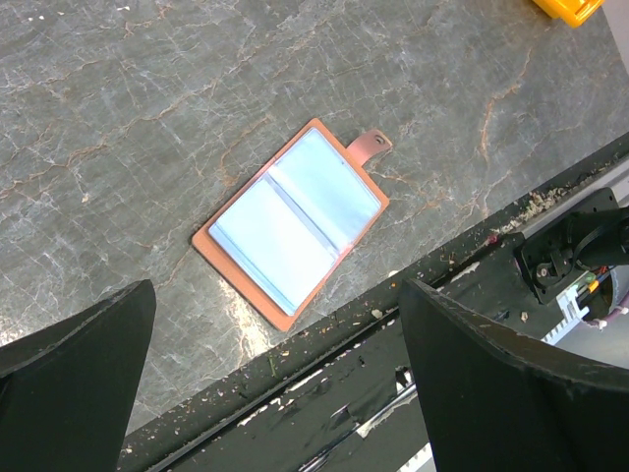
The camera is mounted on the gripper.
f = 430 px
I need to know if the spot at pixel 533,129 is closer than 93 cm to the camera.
yes
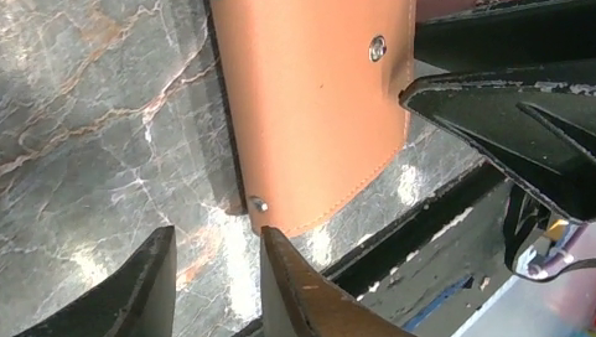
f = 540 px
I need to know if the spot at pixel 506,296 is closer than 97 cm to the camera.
yes
